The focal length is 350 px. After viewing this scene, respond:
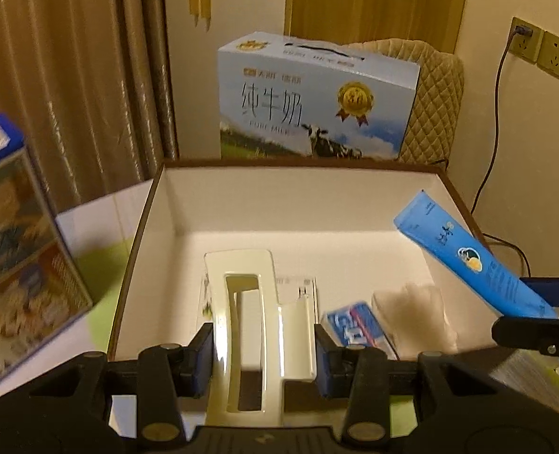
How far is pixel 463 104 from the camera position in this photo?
784 millimetres

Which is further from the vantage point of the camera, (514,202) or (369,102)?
(514,202)

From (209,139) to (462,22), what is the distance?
79.2cm

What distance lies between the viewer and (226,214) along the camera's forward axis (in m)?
0.43

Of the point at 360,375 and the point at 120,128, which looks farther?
the point at 120,128

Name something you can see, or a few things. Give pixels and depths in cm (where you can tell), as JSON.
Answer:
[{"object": "cartons", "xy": [301, 293]}, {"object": "clip", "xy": [247, 324]}, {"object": "open box", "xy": [301, 203], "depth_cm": 43.2}]

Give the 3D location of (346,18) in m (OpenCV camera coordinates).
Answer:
(0.120, -0.372, 0.542)

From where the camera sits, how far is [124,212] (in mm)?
478

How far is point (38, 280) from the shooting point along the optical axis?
0.28 meters

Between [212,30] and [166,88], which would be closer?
[212,30]

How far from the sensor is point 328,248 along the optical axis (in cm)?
45.2

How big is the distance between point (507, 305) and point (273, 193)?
11.85 inches

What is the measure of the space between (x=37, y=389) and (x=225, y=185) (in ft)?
1.15

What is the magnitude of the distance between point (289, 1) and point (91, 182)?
1126mm

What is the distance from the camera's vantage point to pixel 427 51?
63.7 cm

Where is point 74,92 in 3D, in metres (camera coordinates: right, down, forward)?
(-0.715, -0.492, 1.037)

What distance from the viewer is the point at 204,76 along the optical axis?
0.90 metres

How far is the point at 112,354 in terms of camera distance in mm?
208
